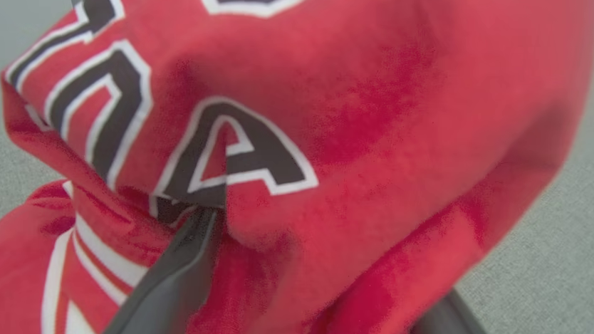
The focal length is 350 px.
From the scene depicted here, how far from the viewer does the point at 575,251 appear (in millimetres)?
207

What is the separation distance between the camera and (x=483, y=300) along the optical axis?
0.588 ft

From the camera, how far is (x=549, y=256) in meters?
0.20

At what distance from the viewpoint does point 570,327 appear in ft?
0.58

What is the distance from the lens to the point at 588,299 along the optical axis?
18.8 cm

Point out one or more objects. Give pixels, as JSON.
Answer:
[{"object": "red lettered garment", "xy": [347, 102]}]

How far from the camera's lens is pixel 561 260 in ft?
0.66

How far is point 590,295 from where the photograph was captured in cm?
18.9

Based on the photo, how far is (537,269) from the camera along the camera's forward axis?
0.20m
